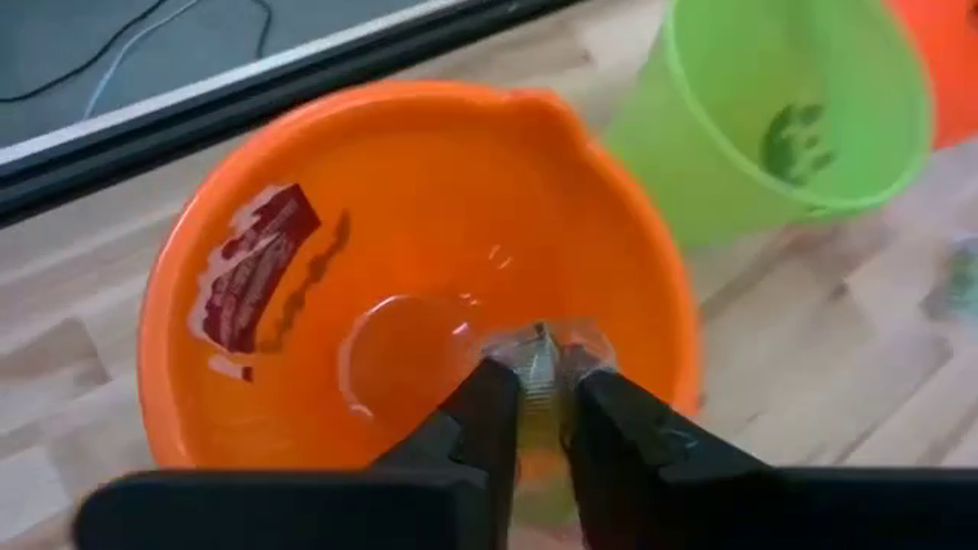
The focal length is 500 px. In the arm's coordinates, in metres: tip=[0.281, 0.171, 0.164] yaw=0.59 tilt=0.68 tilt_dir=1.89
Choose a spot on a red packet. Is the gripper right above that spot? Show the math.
Red packet: pixel (252, 268)
Where the gripper would land: (446, 405)
Gap right in the image ≈ -0.082 m
Gap up in the image ≈ 0.041 m
Image right, in the arm's axes = (cos(yaw), sin(yaw)) = (cos(0.59), sin(0.59)) = (0.831, 0.556)
Image up, in the arm's axes = (-sin(yaw), cos(yaw)) = (-0.556, 0.831)
Move = gap right × image right + gap up × image up = -0.082 × (0.831, 0.556) + 0.041 × (-0.556, 0.831) = (-0.091, -0.012) m
Target = tip + move = (0.281, 0.171) + (-0.091, -0.012) = (0.190, 0.159) m
Distance to move = √((-0.091)² + (-0.012)²) = 0.092 m
Lined up (within 0.02 m)? 0.092 ≥ 0.02, so no
